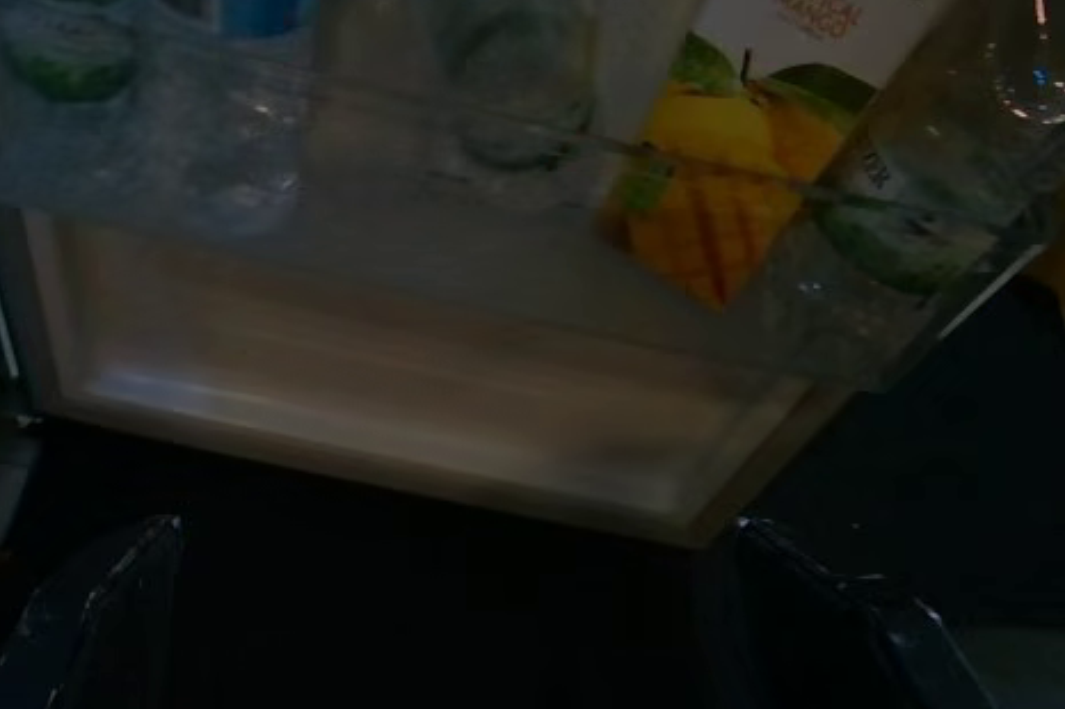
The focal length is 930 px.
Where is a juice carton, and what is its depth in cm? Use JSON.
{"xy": [821, 1], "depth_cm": 31.2}
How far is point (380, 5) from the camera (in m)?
0.344
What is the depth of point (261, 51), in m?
0.326
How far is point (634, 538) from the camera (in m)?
0.694
